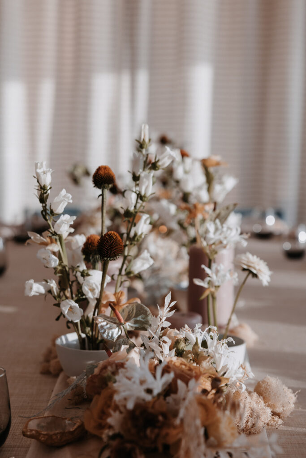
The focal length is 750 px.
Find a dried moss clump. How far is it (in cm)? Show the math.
Position in the image: (250, 412)
Endpoints: (238, 390), (260, 431)
Size in the image = √((260 - 238)² + (431 - 390)²) = 47 px
Physical size ≈ 6.6 cm
Depth = focal length · physical size / size in the image = 750 · 6.6 / 47 = 105.3 cm
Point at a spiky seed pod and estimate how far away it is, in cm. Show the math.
Position in the image: (110, 246)
Endpoints: (106, 259), (114, 231)
Size in the image = √((114 - 106)² + (259 - 231)²) = 29 px
Physical size ≈ 4.1 cm
Depth = focal length · physical size / size in the image = 750 · 4.1 / 29 = 106.0 cm
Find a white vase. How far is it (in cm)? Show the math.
Position in the image: (75, 354)
Endpoints: (55, 345), (98, 362)
Size in the image = √((98 - 55)² + (362 - 345)²) = 46 px
Physical size ≈ 7.5 cm
Depth = focal length · physical size / size in the image = 750 · 7.5 / 46 = 122.3 cm
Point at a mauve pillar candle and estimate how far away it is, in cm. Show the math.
Position in the image: (194, 288)
Endpoints: (196, 245), (203, 322)
Size in the image = √((203 - 196)² + (322 - 245)²) = 77 px
Physical size ≈ 15.7 cm
Depth = focal length · physical size / size in the image = 750 · 15.7 / 77 = 152.9 cm
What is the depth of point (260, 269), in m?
1.27
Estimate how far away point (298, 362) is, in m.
1.41
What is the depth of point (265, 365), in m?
1.40
